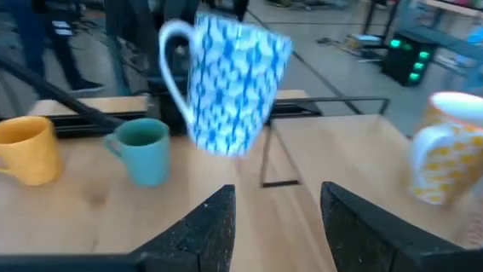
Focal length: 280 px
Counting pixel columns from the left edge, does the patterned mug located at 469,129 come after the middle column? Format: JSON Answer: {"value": "yes"}
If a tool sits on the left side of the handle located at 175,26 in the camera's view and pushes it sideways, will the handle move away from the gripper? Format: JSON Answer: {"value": "no"}
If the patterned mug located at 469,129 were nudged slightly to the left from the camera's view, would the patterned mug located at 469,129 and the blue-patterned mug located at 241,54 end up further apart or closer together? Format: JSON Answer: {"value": "closer together"}
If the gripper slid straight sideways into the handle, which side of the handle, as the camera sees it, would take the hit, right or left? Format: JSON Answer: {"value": "right"}
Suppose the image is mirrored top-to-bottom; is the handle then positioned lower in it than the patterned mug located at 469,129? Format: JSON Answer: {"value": "yes"}
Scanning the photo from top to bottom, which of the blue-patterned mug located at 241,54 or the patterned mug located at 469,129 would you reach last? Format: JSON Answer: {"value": "the patterned mug"}
